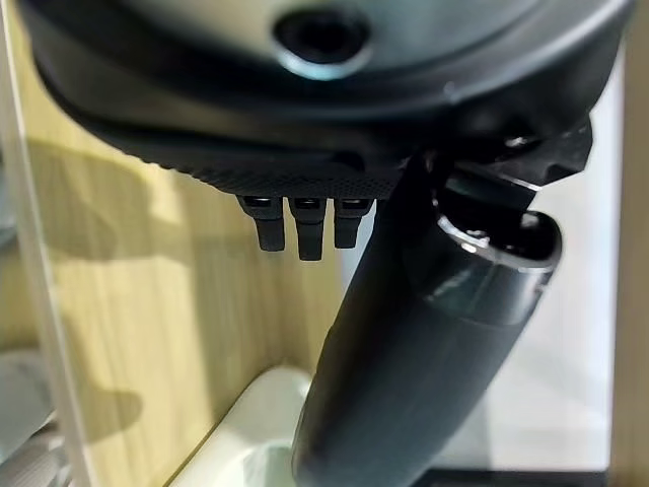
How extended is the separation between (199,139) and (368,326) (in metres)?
0.052

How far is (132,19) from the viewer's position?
0.040m

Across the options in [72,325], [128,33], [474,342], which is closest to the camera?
[128,33]

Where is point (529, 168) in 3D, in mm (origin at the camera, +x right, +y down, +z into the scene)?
(38, -17, 61)

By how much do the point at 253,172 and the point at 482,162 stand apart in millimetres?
48

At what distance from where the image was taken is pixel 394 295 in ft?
0.213

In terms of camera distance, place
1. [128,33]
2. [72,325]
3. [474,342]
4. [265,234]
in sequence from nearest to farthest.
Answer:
[128,33] → [474,342] → [72,325] → [265,234]

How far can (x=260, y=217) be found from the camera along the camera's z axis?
0.127m

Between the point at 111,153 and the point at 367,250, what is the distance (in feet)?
0.529

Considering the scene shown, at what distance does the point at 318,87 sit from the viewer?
0.158ft

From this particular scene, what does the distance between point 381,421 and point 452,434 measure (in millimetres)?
21

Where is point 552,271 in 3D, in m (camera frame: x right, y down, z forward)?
(0.042, 0.003, 0.061)

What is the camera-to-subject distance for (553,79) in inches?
1.82

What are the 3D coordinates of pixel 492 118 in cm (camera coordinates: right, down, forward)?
(2.6, -2.4, 5.3)

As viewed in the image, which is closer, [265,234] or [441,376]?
[441,376]

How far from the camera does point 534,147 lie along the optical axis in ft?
0.195

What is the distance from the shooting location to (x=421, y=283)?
61 mm

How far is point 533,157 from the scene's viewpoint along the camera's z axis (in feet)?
0.198

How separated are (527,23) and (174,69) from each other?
49 millimetres

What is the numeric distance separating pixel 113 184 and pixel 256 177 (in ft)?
0.326

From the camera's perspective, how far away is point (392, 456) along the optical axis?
0.275 ft

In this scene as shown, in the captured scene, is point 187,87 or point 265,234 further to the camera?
point 265,234

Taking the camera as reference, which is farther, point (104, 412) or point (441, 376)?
point (104, 412)
